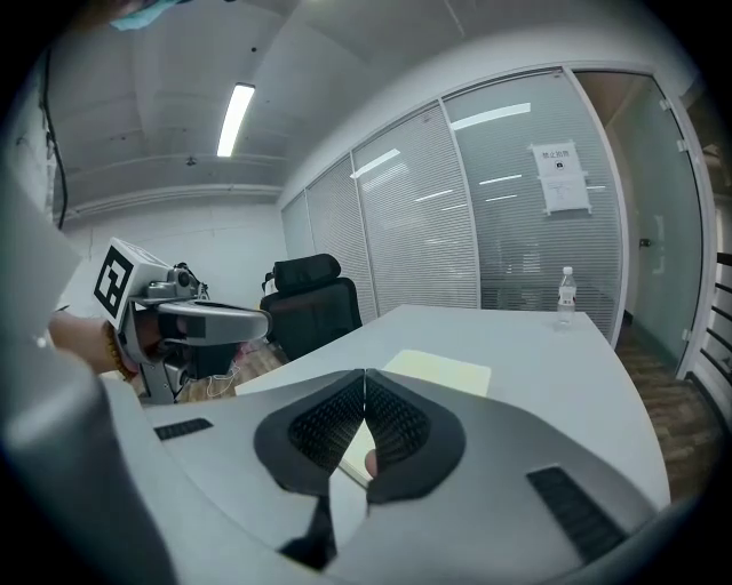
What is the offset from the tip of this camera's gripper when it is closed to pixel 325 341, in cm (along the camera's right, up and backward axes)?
(-20.0, -20.1, -72.0)

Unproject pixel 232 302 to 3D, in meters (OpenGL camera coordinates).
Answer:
(-2.517, -0.230, -2.768)

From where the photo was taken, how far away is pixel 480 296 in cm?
119.8

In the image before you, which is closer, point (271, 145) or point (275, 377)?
point (275, 377)

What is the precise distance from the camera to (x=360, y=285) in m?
2.050

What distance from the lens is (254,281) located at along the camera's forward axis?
3015 mm

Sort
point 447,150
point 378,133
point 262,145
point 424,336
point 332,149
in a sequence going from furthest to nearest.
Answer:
point 262,145 > point 332,149 > point 378,133 > point 447,150 > point 424,336

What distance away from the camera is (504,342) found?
478 millimetres

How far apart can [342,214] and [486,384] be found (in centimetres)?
213.2

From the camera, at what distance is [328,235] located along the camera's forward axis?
2261 millimetres

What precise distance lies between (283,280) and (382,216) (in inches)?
49.57

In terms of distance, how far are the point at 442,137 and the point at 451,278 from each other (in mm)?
1171

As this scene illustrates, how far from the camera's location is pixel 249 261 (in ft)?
9.729

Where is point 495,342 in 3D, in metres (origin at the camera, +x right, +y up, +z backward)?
(0.436, -0.177, -0.494)

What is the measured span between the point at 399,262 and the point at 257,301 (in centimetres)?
286.2

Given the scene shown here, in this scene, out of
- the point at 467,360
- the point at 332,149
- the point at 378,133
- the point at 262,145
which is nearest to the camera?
the point at 467,360

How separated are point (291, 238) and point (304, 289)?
272.5 cm

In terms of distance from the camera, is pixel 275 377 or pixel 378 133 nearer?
pixel 275 377

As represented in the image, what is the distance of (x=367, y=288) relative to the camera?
198.7cm

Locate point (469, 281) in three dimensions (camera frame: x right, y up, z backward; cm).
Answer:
(79.9, 6.5, -123.4)

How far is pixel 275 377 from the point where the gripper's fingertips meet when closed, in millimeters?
539

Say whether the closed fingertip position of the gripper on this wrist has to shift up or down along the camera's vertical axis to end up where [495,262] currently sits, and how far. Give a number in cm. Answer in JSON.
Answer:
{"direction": "up", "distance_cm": 25.4}

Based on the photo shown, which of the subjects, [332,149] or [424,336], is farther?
[332,149]

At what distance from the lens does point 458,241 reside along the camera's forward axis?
1.225m

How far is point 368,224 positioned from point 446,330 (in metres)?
1.445

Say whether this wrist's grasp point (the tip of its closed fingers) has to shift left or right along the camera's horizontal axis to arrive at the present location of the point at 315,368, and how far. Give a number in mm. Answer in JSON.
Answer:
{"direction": "left", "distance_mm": 166}

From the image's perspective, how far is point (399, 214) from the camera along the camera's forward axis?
4.943 feet
